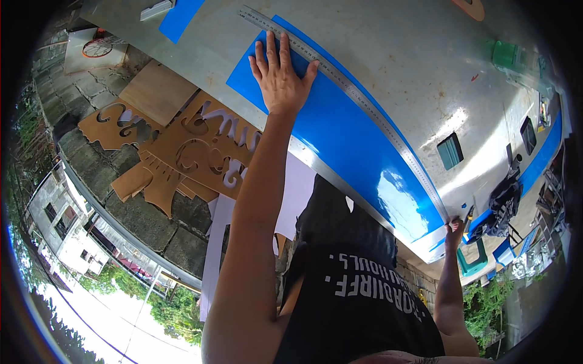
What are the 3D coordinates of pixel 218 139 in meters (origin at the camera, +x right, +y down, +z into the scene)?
(-0.486, -0.271, 1.137)

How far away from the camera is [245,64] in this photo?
1.109 feet

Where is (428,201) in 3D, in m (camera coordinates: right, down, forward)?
(0.447, 0.068, 0.491)

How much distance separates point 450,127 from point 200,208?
1107mm

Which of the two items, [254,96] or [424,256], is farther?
[424,256]

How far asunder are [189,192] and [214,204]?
0.160 metres

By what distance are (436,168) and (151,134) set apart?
1393mm

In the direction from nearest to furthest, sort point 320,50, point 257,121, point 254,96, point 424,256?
point 320,50
point 254,96
point 257,121
point 424,256

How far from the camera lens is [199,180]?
96.0cm

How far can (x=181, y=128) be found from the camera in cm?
101.3

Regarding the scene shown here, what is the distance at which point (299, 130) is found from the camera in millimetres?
434

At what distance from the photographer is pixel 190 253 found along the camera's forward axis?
0.739m

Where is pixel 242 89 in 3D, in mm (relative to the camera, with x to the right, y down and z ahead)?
(-113, -207, 376)

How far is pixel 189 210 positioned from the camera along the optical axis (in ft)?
2.861

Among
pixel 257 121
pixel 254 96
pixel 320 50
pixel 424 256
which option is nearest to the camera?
pixel 320 50

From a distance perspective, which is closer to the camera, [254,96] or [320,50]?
[320,50]

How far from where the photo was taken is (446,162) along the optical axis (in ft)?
1.282

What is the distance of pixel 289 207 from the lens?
1228 mm

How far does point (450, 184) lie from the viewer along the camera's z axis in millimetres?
427

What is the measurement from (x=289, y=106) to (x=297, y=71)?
0.080 meters

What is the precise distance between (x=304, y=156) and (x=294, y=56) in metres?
0.246

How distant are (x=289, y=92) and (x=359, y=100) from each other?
0.494 feet

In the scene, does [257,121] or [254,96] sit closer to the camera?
[254,96]
